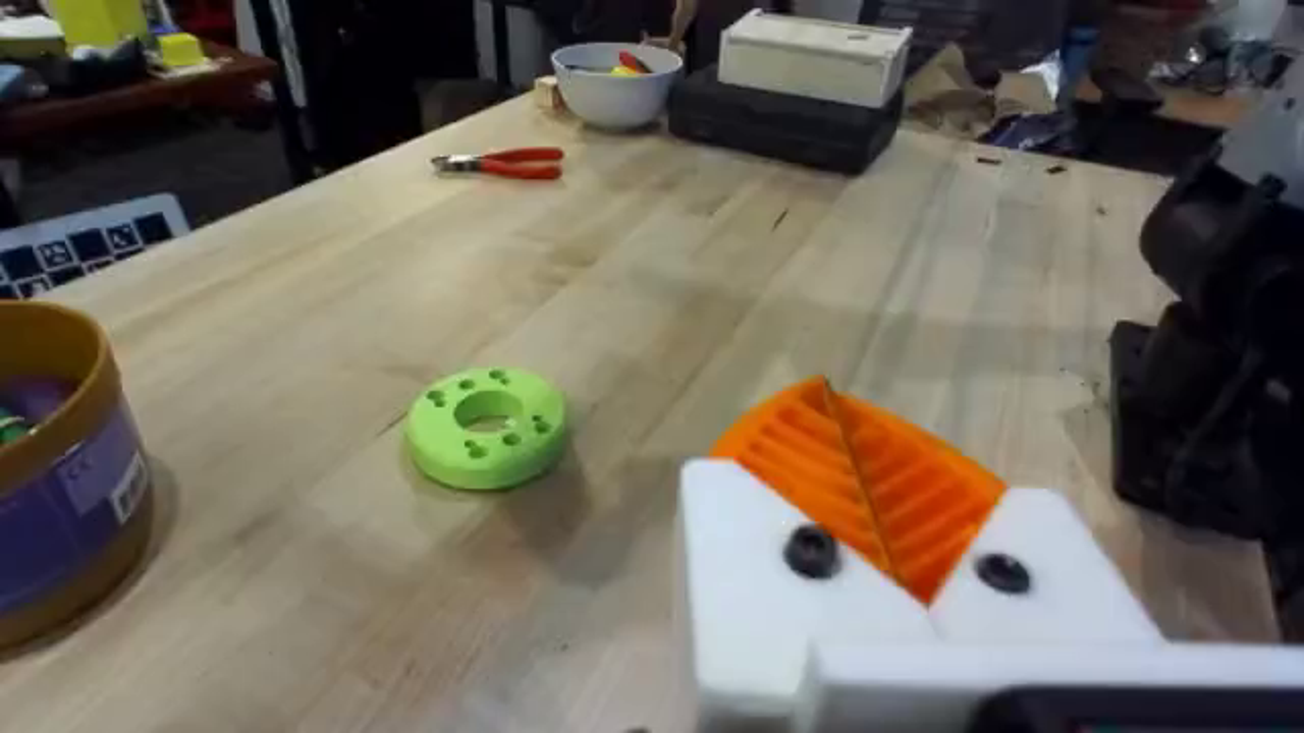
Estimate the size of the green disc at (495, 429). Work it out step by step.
Actual size ≈ 8.5 cm
Edges: (406, 429), (565, 429)
Size in the image = 565 - 406 = 159 px
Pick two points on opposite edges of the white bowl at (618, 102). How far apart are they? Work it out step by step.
Actual size ≈ 12.6 cm
Edges: (559, 86), (671, 86)
Size in the image = 671 - 559 = 112 px
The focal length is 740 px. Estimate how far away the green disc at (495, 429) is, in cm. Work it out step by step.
Depth = focal length * actual size / size in the image = 740 * 8.5 / 159 = 39.6 cm
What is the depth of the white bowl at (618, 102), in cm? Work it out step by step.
Depth = focal length * actual size / size in the image = 740 * 12.6 / 112 = 83.2 cm
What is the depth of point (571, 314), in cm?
53.8
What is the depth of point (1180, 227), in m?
0.374
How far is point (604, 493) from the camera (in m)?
0.392
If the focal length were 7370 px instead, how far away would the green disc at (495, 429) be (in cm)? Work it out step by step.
Depth = focal length * actual size / size in the image = 7370 * 8.5 / 159 = 394.0 cm
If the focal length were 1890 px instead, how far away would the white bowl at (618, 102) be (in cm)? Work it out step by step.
Depth = focal length * actual size / size in the image = 1890 * 12.6 / 112 = 212.6 cm
